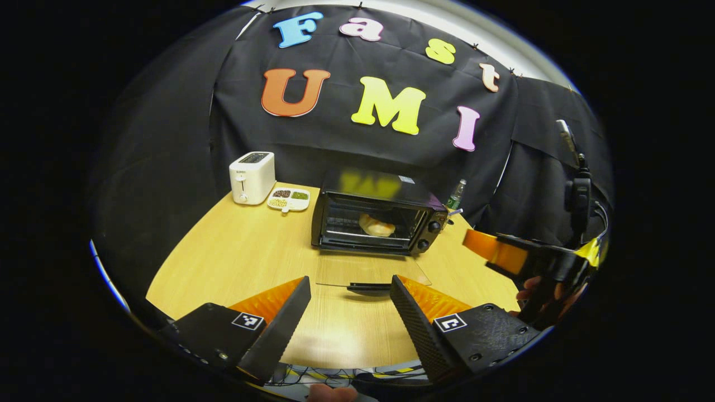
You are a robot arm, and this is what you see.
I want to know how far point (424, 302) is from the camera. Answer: ~96 mm
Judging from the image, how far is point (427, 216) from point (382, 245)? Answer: ~147 mm
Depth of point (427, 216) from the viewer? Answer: ~411 mm
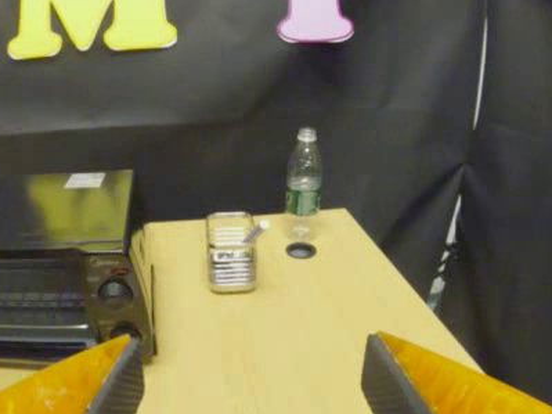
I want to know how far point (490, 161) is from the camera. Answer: ~1071 mm
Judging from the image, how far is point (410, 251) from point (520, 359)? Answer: ~497 mm
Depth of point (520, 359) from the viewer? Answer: ~984 mm
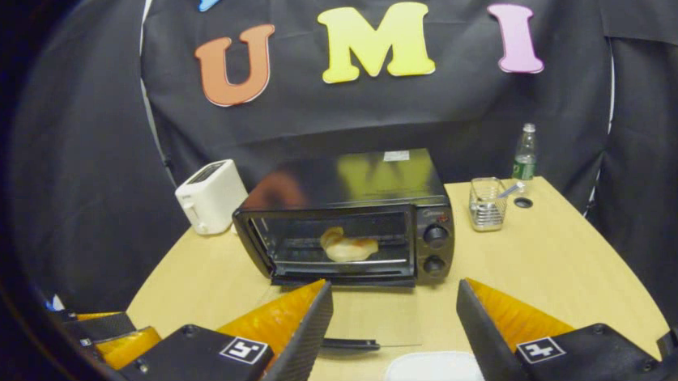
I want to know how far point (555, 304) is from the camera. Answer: ~282 mm
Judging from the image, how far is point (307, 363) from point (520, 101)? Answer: ~972 mm
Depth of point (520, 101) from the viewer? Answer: ~687 mm
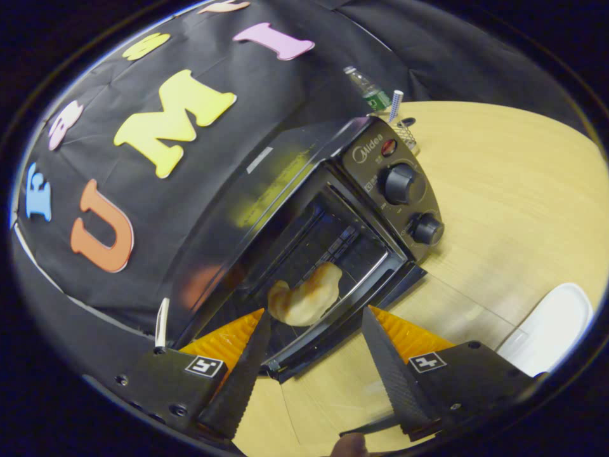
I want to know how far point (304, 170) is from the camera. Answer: ~132 mm
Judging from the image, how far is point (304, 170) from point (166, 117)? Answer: ~666 mm
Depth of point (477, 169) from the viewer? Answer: ~224 mm
